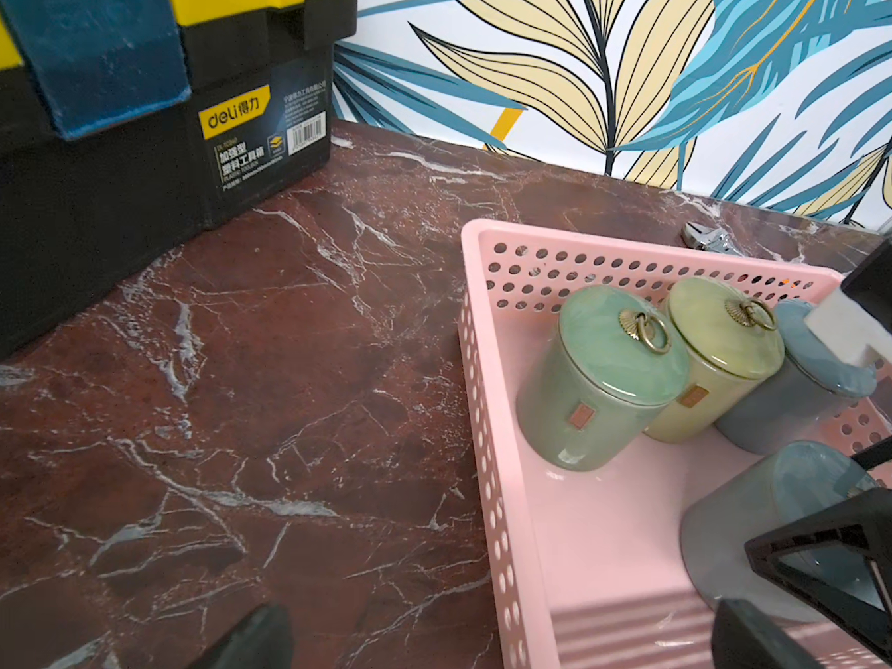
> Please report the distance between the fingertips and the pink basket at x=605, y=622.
183 millimetres.
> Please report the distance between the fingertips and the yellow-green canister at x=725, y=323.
237 millimetres.
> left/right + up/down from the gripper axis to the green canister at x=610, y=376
Right: 57 millimetres; down: 20 millimetres.
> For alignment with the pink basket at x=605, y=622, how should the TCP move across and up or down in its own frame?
Right: 58 millimetres; down: 143 millimetres.
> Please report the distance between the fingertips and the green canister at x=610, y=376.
153 millimetres.
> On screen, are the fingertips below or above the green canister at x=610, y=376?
Below.
